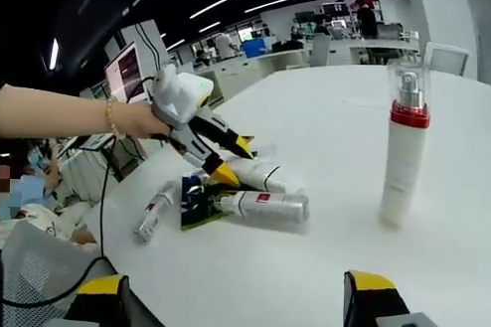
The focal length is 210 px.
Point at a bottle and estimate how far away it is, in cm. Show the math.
Pixel: (263, 206)
Edge pixels: (261, 219), (263, 192)
Size in the image = √((263 − 261)² + (219 − 192)²) = 27 px
True size ≈ 3.3 cm
Depth = focal length × true size ÷ size in the image = 210 × 3.3 ÷ 27 = 25.7 cm
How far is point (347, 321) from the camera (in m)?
0.071
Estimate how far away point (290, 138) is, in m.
0.409
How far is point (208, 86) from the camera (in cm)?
26.8
